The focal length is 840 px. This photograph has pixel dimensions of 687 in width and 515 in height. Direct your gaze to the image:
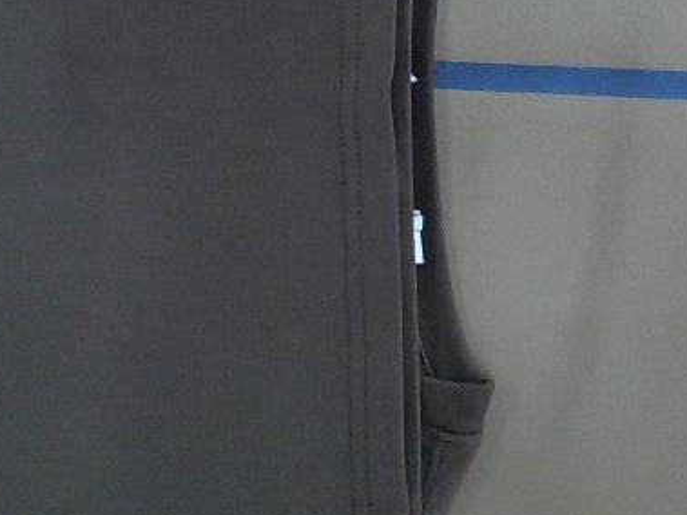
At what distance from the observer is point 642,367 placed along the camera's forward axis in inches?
11.46

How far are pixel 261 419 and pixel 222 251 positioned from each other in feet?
0.203

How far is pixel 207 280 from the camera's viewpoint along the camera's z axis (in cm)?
30.5

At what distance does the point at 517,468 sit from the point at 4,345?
0.192m

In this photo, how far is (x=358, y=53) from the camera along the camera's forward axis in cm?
28.7

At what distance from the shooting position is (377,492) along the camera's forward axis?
0.993 feet

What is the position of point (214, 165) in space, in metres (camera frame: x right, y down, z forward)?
(-0.046, -0.033, 0.301)

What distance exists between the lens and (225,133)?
0.299 metres

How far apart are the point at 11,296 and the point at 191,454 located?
8.8 centimetres

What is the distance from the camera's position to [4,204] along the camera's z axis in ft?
1.035

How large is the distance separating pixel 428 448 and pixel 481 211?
0.086 metres

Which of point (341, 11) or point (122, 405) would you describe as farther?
point (122, 405)

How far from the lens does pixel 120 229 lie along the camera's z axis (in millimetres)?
309

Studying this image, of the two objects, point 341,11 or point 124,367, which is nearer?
point 341,11

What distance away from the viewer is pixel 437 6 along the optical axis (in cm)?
29.0

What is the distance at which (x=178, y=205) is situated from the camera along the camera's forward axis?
30.5 centimetres

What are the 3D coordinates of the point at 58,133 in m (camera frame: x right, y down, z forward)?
(-0.104, -0.046, 0.310)

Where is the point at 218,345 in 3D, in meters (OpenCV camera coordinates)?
(-0.045, 0.031, 0.306)

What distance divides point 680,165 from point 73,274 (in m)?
0.220
